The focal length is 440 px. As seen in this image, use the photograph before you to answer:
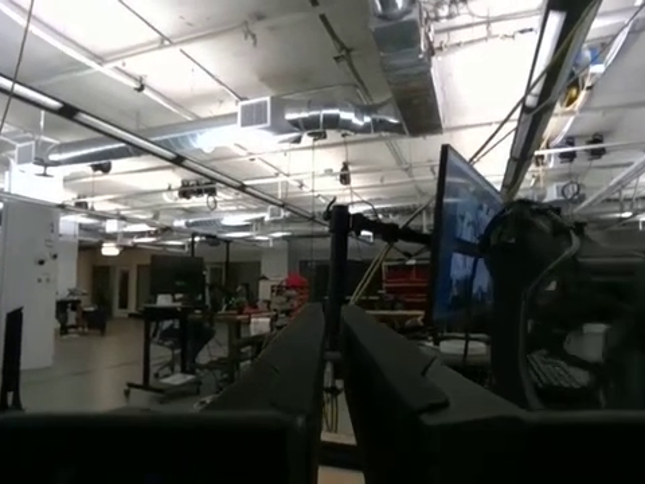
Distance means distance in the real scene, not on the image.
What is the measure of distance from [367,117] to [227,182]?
2.019 meters

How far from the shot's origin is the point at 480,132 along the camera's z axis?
4.163 meters

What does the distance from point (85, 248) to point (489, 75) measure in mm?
4565

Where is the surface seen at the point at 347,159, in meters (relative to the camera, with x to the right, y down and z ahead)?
(0.265, -0.915, 4.869)

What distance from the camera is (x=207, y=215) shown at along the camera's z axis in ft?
16.745

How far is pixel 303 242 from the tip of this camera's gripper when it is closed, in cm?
492.5

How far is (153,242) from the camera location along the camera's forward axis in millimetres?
5026

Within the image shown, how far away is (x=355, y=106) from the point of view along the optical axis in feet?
11.085

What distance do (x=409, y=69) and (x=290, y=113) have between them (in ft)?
3.088

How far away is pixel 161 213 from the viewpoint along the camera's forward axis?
5.064m

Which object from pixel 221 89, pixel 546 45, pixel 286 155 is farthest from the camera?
pixel 286 155

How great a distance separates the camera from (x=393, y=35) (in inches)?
99.42

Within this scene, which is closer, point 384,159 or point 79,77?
point 79,77

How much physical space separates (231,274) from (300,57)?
2459mm

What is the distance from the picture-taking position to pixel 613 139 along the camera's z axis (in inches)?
176.42

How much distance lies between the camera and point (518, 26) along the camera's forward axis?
2.899 metres

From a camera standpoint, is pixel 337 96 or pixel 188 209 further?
pixel 188 209

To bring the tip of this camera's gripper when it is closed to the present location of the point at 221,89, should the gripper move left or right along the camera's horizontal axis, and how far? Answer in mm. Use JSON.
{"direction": "left", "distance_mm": 830}

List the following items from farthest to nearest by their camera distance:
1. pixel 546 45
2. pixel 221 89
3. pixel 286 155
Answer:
pixel 286 155 → pixel 221 89 → pixel 546 45

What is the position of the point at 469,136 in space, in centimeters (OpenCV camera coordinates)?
(138.4, -99.9, 422.3)

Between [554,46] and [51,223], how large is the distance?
4715mm

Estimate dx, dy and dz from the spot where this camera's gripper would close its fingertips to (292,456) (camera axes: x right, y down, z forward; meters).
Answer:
(-0.005, -0.003, -0.075)

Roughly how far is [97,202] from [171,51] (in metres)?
2.651

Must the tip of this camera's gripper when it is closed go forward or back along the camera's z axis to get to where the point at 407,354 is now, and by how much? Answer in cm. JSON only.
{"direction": "back", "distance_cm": 3.2}

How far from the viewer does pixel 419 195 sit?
207.28 inches

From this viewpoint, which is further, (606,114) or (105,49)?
(606,114)

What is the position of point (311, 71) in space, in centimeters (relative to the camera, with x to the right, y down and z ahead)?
(-9.4, -130.6, 335.5)
